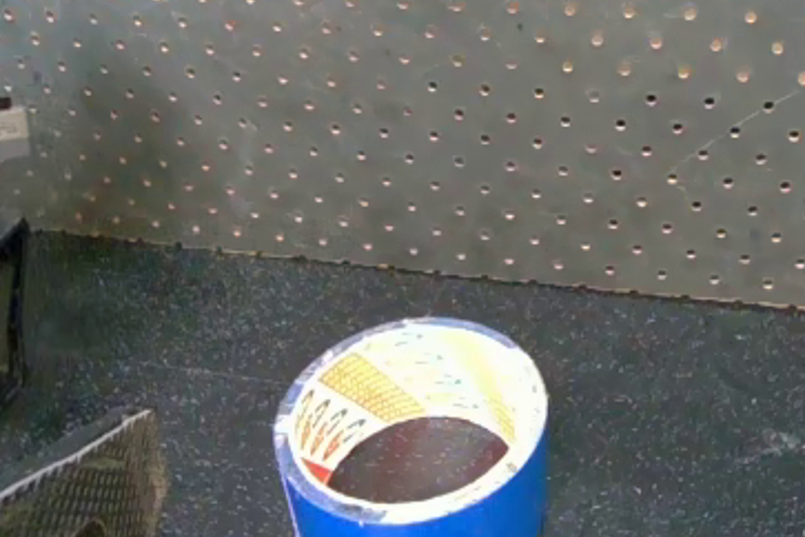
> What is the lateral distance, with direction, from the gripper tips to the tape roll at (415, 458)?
left 4.1 cm
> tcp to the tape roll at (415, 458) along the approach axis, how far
10.7 cm
